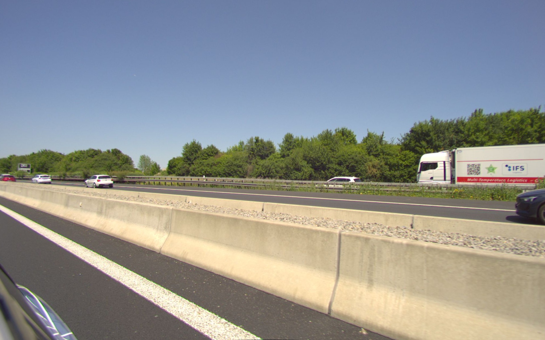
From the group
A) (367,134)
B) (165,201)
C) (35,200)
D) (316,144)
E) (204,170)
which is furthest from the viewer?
(204,170)

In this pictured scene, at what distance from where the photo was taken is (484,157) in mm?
21559

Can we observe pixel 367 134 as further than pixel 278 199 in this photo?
Yes

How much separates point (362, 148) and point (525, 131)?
76.2ft

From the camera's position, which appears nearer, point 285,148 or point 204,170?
point 285,148

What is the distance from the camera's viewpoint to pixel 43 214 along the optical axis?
1060cm

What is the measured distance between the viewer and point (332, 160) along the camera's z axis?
5313 cm

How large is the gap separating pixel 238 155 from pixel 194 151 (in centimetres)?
1480

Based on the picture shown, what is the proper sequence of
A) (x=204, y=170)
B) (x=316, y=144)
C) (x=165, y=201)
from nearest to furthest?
(x=165, y=201)
(x=316, y=144)
(x=204, y=170)

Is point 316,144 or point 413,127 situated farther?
point 316,144

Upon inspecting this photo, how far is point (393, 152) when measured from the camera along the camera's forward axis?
48.6 metres

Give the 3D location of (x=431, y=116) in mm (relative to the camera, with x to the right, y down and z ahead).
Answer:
(28343, -8807, 49145)

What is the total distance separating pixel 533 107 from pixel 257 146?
157 feet

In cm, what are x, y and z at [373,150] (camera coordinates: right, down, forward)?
(1947, -334, 5229)

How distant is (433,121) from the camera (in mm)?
48629

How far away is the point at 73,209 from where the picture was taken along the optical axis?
913cm

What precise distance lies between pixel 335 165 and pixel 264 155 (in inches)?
674

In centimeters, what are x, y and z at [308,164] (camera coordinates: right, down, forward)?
(795, -95, 5632)

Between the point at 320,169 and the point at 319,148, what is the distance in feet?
13.0

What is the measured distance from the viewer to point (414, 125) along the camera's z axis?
152 feet

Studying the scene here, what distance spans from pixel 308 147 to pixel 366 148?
10924 millimetres

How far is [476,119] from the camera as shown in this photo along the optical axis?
147 feet

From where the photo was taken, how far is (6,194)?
1834 cm
